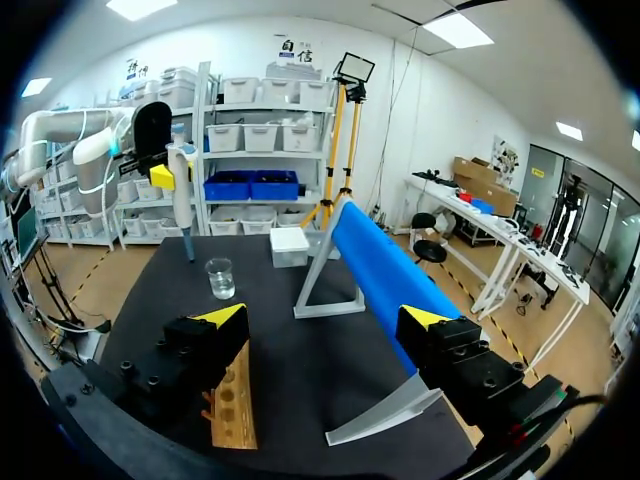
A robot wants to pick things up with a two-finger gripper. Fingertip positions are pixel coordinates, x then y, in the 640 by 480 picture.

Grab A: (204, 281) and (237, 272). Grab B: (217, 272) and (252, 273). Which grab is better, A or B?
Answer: A

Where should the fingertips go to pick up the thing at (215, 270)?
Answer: [[203, 279], [237, 272]]

